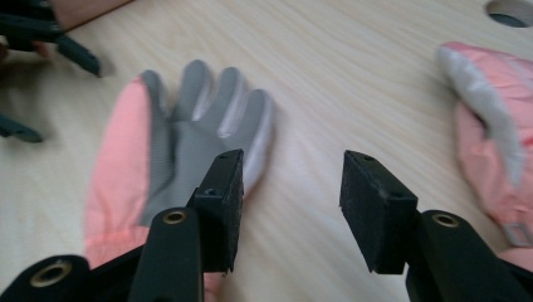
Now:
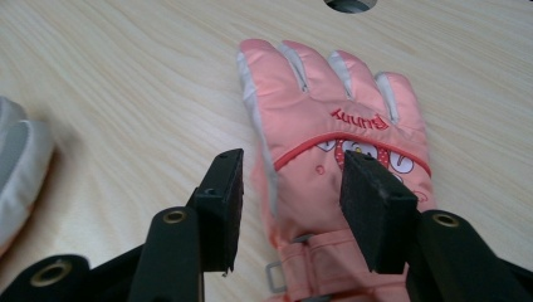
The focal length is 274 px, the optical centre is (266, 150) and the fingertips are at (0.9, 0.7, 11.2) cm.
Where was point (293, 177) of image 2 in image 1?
out of view
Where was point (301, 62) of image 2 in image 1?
[515, 64]
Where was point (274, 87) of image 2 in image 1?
[511, 81]
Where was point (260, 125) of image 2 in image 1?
[504, 110]
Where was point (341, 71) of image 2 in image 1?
out of view
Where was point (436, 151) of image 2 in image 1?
out of view
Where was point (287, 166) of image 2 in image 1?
out of view
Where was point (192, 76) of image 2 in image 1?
[372, 69]
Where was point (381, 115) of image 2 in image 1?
out of view
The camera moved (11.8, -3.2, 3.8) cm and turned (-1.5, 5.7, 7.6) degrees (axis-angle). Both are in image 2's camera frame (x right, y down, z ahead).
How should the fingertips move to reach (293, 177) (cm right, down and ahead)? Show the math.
Match in image 1: out of view, so can't triangulate
Depth ≈ 11.8 cm
Right of the camera = (x - centre x) × depth / focal length = (293 - 266) × 11.8 / 274 = 1.2 cm
Down from the camera = (y - centre y) × depth / focal length = (177 - 150) × 11.8 / 274 = 1.2 cm
From the fingertips = (right, down, depth) - fingertips = (1.2, 1.2, 11.8) - (0.9, 0.7, 11.2) = (0.3, 0.5, 0.6) cm
Would closing now pinch that exact spot? yes
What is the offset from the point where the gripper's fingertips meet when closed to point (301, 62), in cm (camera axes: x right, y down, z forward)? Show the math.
Match in image 1: (515, 64)
Lens distortion: small
Without the rotation = (515, 64) rotated by (1.5, -5.7, -7.6) degrees = (459, 35)
Disparity in x = 459 - 301 = 158 px
Pixels from centre = 459 - 266 = 193 px
Depth = (focal length × move right - pixels from centre × move ahead) / disparity = (274 × 11.8 - 193 × 3.8) / 158 = (3233.2 - 733.4) / 158 = 2499.8 / 158 = 15.8 cm
Right of the camera = (x - centre x) × depth / focal length = (301 - 266) × 15.8 / 274 = 2.0 cm
Down from the camera = (y - centre y) × depth / focal length = (62 - 150) × 15.8 / 274 = -5.1 cm
From the fingertips = (right, down, depth) - fingertips = (2.0, -5.1, 15.8) - (0.9, 0.7, 11.2) = (1.1, -5.8, 4.6) cm
Would closing now pinch that exact spot? no
